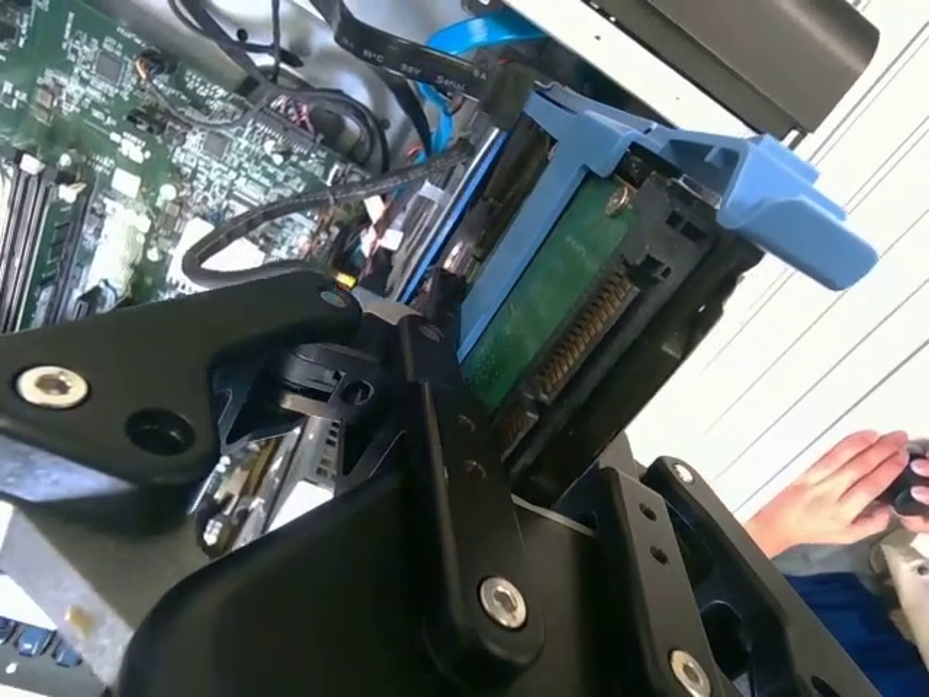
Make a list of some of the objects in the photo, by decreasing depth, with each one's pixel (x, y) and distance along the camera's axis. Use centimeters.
green circuit board: [105, 189], 31.6 cm
black cable: [144, 71], 28.2 cm
black cable: [240, 227], 18.0 cm
blue cable: [505, 26], 15.4 cm
black cable: [383, 50], 14.3 cm
green circuit board: [579, 246], 11.3 cm
blue plastic bracket: [768, 196], 7.9 cm

